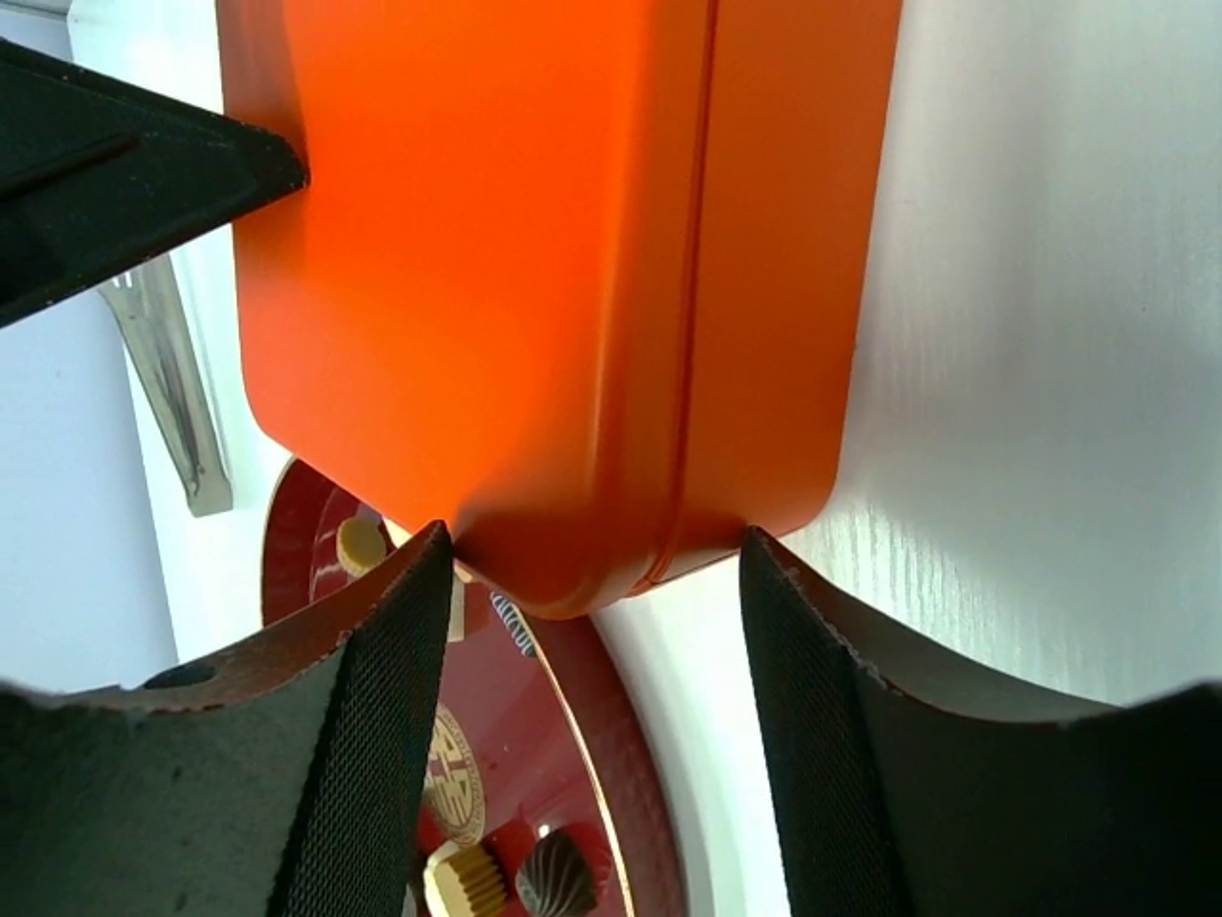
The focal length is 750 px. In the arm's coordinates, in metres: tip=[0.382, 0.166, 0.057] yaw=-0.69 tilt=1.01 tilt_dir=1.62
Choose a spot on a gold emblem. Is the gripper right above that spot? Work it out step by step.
Gold emblem: at (451, 782)
Going straight down, the gripper lands at: (599, 547)
Gap right in the picture: about -0.148 m
Gap up in the picture: about -0.153 m
Picture right, in the arm's axes = (cos(yaw), sin(yaw)) = (cos(-0.69), sin(-0.69)) = (0.771, -0.637)
Picture up, in the arm's axes = (-sin(yaw), cos(yaw)) = (0.637, 0.771)
Move = gap right * picture right + gap up * picture up = -0.148 * (0.771, -0.637) + (-0.153) * (0.637, 0.771) = (-0.212, -0.024) m
Target = tip + move = (0.382, 0.166) + (-0.212, -0.024) = (0.170, 0.142) m
Length of the move = sqrt((-0.212)^2 + (-0.024)^2) = 0.213 m
Lined up (within 0.02 m)? 0.213 >= 0.02, so no
